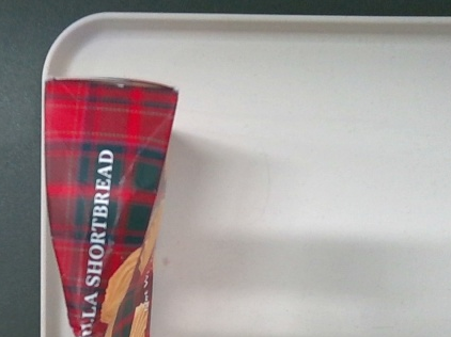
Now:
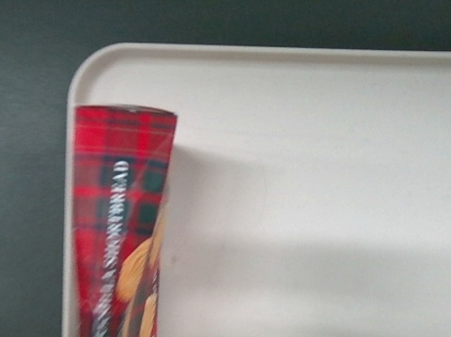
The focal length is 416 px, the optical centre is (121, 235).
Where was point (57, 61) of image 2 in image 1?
[29, 36]
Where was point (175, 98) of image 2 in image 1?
[165, 77]
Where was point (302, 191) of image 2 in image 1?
[312, 181]
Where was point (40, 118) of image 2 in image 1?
[10, 102]
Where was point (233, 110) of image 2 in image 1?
[232, 89]
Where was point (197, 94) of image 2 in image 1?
[190, 71]
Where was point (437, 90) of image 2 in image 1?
out of view
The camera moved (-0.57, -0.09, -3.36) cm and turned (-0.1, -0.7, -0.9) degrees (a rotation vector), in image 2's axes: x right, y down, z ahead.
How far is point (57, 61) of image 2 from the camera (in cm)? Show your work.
Same point in image 1: (29, 36)
Lens distortion: small
Without the rotation = (29, 36) rotated by (0.1, 0.7, 0.9) degrees = (37, 34)
Disparity in y = 34 - 61 = -27 px
Pixels from centre = 34 - 235 = -201 px
Depth = (focal length * move down - pixels from centre * move ahead) / disparity = (416 * (-0.09) - (-201) * (-3.36)) / (-27) = (-37.44 - 675.36) / (-27) = -712.8 / (-27) = 26.4 cm
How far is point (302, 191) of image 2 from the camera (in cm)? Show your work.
Same point in image 1: (312, 181)
Lens distortion: small
Without the rotation = (312, 181) rotated by (0.1, 0.7, 0.9) degrees = (319, 183)
Disparity in x = 319 - 302 = 17 px
Pixels from centre = 319 - 121 = 198 px
Depth = (focal length * move right - pixels from centre * move ahead) / disparity = (416 * (-0.57) - 198 * (-3.36)) / 17 = (-237.12 - (-665.28)) / 17 = 428.16 / 17 = 25.2 cm
